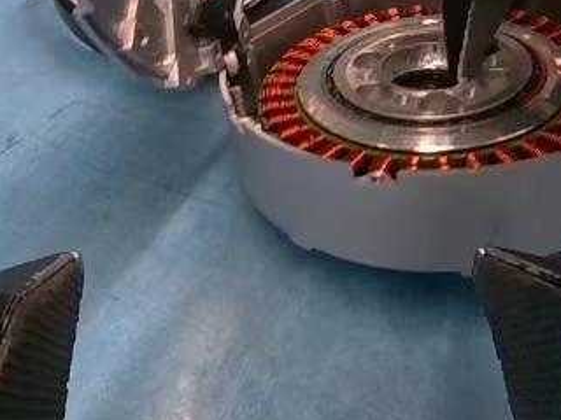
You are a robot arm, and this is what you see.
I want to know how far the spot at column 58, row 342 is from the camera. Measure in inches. approximately 3.6 inches
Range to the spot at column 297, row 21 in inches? approximately 7.0 inches
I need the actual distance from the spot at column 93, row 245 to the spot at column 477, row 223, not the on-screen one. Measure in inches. approximately 3.4 inches
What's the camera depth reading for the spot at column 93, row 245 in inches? approximately 6.3 inches
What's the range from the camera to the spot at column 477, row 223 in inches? approximately 5.2 inches
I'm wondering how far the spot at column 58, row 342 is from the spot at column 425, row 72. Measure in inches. approximately 4.2 inches
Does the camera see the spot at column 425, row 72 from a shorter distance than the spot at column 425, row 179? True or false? false
